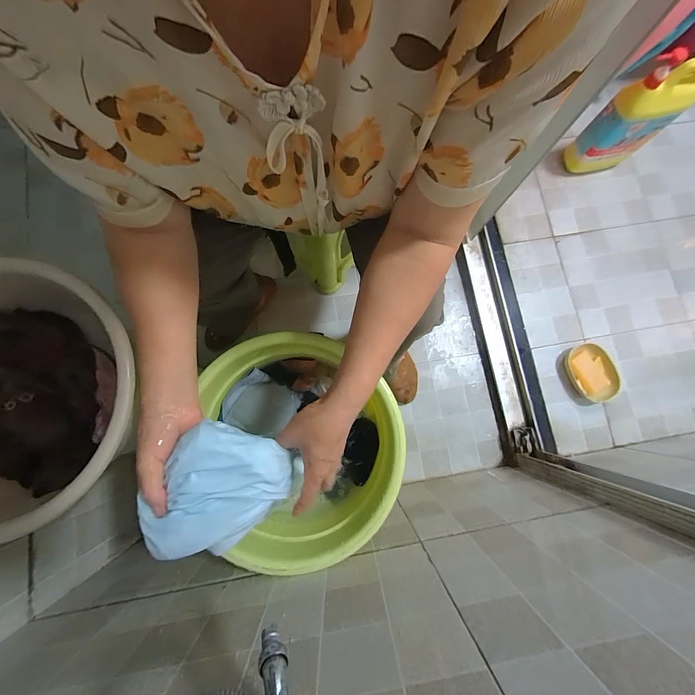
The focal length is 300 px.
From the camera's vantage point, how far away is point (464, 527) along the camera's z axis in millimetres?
493

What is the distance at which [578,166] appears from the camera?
844 millimetres

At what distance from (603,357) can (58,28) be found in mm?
1048

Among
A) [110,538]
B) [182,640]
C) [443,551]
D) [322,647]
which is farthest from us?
[110,538]

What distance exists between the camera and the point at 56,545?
507mm

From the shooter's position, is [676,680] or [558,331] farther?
[558,331]

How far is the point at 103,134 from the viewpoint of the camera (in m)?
0.225

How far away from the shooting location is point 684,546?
37.2 centimetres

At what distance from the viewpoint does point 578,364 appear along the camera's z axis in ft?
2.524

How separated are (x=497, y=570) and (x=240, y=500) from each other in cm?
33.1

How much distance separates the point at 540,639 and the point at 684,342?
37.20 inches

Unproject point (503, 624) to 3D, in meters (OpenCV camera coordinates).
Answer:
(0.159, 0.281, 0.307)

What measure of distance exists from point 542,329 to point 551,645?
70.3 cm

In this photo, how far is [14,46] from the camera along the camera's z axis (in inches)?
6.73

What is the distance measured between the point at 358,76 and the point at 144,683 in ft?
1.845

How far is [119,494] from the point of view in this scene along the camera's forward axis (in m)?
0.663

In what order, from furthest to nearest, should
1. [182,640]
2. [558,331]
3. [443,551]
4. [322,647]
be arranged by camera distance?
1. [558,331]
2. [443,551]
3. [182,640]
4. [322,647]

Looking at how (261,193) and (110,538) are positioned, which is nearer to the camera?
(261,193)

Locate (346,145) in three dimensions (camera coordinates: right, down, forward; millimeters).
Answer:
(-1, -162, 241)

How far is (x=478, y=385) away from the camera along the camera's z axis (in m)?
0.806

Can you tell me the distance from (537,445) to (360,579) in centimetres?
54.8

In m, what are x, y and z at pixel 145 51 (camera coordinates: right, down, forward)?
(-0.129, -0.189, 0.193)
